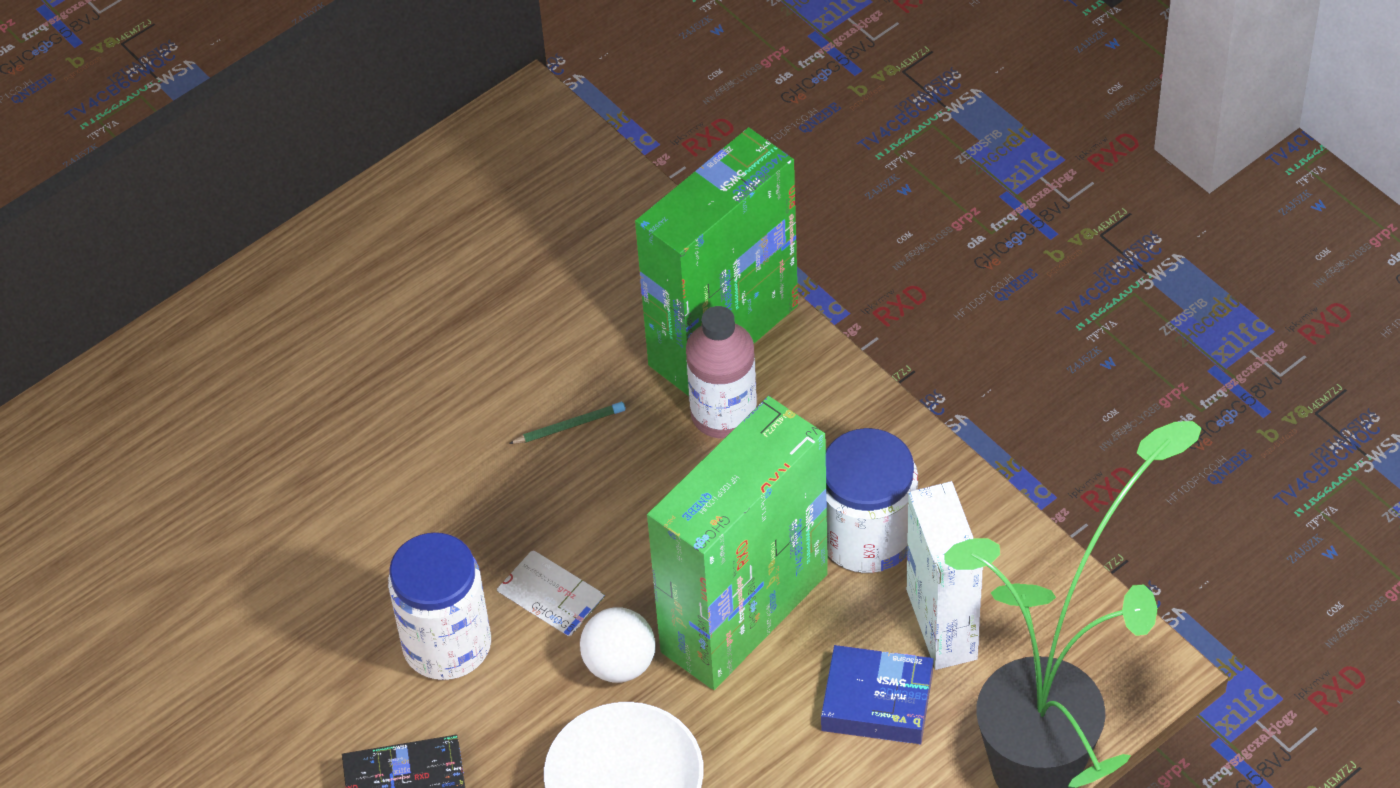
Need depth of the box at [877, 694] from the camera. Give it in cm.
Answer:
287 cm
How far does the jar at [868, 499] lie from the point of view of this shot? Give it in cm.
Answer:
289 cm
Tell me if the surface at [92, 438] is beyond 800 cm from the camera. Write 1 for yes and 0 for no.
Answer:
0
The pencil at [570, 423] is how far from the camera? Give it in cm.
Answer:
308 cm
Of the two, the surface at [1395, 278] and the surface at [406, 746], which one is farther back?
Answer:
The surface at [1395, 278]
Check whether the distance from the camera to the surface at [810, 297] exceeds 200 cm. Write 1 for yes and 0 for no.
Answer:
1
